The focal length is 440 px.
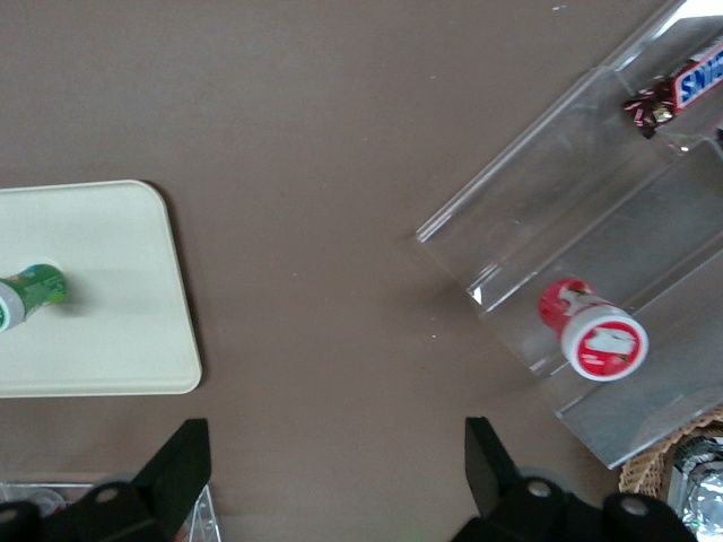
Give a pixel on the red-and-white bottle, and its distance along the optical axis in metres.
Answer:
(594,334), 0.309 metres

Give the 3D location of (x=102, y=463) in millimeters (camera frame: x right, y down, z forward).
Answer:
(-371, 269, 604)

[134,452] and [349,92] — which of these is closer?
[349,92]

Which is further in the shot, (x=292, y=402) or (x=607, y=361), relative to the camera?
(x=292, y=402)

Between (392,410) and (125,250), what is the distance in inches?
14.57

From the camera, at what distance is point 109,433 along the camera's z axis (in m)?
0.59

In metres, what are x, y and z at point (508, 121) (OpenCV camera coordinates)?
(0.140, -0.148, 0.427)

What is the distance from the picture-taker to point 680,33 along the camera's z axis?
0.39 metres

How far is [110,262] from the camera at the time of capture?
50.4cm

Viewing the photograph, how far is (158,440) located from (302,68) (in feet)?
1.66

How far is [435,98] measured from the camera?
426mm

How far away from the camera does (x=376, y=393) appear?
21.15 inches

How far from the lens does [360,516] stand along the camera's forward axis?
0.60 metres

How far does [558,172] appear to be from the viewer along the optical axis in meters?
0.44

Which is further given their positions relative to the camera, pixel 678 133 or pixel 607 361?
pixel 678 133

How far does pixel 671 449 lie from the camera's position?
474 millimetres

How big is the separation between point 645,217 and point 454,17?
0.877ft

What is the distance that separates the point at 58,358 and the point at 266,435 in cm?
28.3
